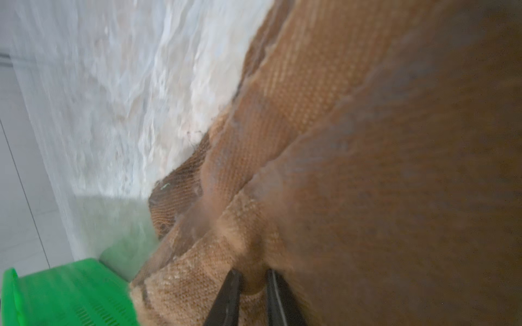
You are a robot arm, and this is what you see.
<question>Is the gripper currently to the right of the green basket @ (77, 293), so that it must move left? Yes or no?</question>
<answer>Yes</answer>
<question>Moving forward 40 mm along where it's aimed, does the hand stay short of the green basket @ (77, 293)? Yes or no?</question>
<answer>Yes</answer>
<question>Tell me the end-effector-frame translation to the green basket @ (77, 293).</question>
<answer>Left: 249 mm, then down: 170 mm, then forward: 88 mm</answer>
